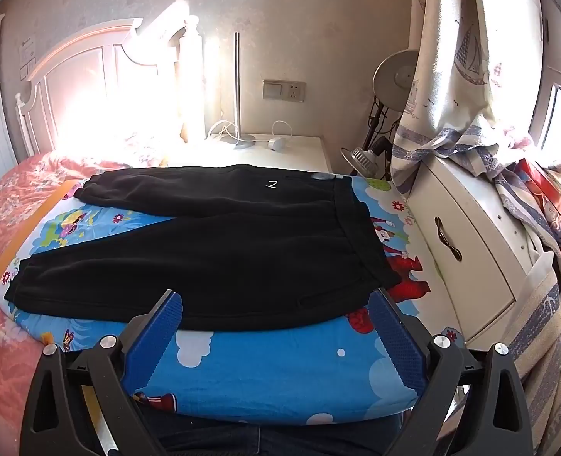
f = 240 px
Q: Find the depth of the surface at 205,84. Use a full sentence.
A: The image puts the surface at 205,84 at a depth of 84.6 cm.
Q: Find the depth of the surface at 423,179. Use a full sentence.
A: The camera's distance to the surface at 423,179 comes out to 51.0 cm.
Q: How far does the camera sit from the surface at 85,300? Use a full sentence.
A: The surface at 85,300 is at a depth of 30.8 cm.
